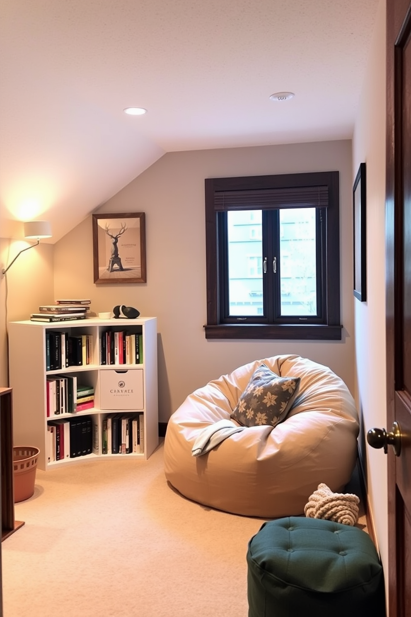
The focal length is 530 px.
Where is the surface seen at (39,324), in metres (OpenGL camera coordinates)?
(-1.16, -0.11, -3.66)

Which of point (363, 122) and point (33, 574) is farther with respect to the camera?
point (363, 122)

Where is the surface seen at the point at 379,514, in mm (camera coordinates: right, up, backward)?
(706, -833, -2131)

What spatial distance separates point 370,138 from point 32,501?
2759 mm

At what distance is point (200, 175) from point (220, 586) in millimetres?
3050

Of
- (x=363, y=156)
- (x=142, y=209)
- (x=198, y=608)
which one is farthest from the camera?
(x=142, y=209)

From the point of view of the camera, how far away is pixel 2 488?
283 centimetres

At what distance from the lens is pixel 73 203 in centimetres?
411

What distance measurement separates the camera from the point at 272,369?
12.4 ft

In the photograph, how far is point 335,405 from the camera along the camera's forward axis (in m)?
3.17

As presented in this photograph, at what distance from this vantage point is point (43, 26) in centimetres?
220

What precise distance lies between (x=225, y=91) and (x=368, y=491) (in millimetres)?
2358

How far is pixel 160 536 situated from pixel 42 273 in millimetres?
2435

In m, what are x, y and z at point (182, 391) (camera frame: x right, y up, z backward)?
(-0.20, -0.69, -4.41)

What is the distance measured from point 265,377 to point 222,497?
0.87 meters

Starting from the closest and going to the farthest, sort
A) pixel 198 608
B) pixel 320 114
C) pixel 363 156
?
pixel 198 608 < pixel 363 156 < pixel 320 114

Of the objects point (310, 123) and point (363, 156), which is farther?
point (310, 123)

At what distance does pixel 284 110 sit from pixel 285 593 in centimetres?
274

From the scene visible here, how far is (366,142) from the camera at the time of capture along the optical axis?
8.62ft

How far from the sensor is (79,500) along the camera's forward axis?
319 centimetres

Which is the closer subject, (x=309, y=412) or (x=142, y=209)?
(x=309, y=412)

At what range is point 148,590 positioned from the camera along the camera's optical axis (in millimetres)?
2240

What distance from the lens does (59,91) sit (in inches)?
110
